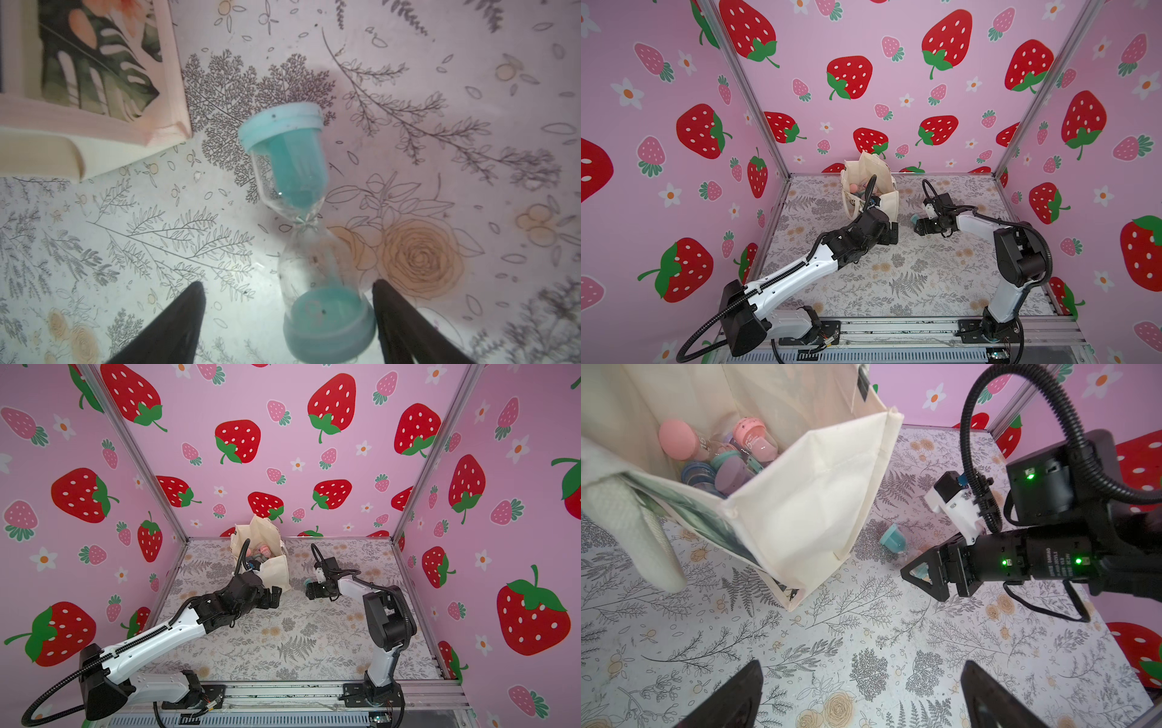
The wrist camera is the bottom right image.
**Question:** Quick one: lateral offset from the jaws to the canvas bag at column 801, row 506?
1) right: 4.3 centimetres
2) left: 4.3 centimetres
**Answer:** 2)

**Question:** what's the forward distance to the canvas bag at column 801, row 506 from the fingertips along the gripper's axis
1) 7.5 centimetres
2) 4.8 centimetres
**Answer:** 1)

